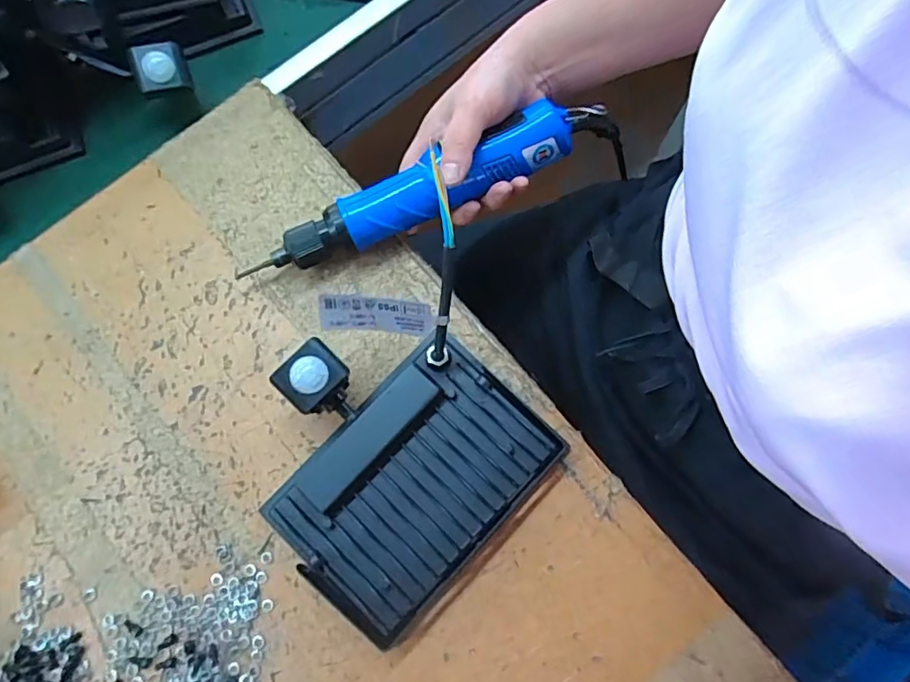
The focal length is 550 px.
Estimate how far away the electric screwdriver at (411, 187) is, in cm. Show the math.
Edge pixels: (239, 273), (625, 163)
Real size across the line of sight: about 30.2 cm
Size in the image = sqrt((625 - 239)^2 + (273 - 163)^2) = 401 px
Distance from the camera = focal length * real size / size in the image = 550 * 30.2 / 401 = 41.4 cm
